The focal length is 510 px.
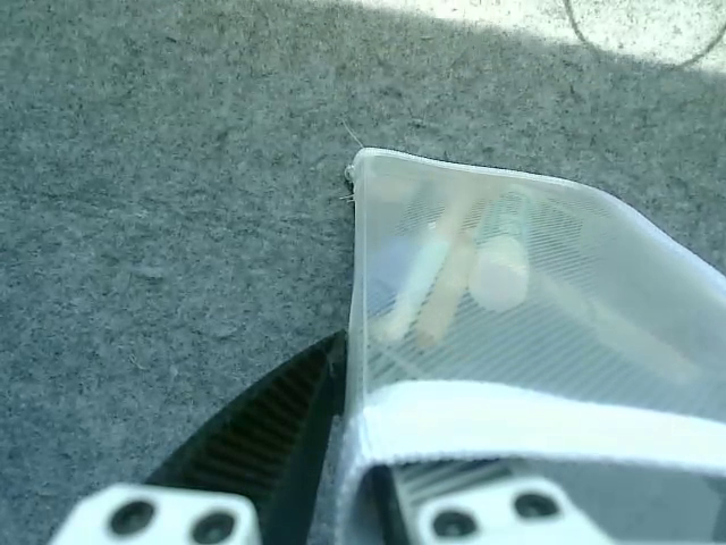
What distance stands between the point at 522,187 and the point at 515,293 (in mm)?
69

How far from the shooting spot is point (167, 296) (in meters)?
0.270

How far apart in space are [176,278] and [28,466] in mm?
126

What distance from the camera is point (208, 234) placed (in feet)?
0.885

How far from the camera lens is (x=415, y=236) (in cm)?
24.2

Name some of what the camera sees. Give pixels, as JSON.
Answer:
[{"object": "zip tape", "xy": [533, 421]}]

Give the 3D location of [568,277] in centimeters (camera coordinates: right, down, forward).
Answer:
(9.7, 0.2, 24.0)

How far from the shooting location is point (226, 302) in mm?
271

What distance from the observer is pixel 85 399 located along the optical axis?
0.270 metres

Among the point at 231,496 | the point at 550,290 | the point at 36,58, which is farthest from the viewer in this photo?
the point at 36,58

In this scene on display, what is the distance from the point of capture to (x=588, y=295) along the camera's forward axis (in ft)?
0.770

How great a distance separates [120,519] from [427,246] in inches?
7.25

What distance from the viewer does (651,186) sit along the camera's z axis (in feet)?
0.909

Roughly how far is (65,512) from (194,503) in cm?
25.4

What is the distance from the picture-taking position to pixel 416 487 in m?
0.081

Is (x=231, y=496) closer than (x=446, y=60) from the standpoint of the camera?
Yes

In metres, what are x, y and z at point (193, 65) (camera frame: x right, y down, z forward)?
(-0.088, -0.108, 0.267)

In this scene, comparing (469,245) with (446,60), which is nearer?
(469,245)
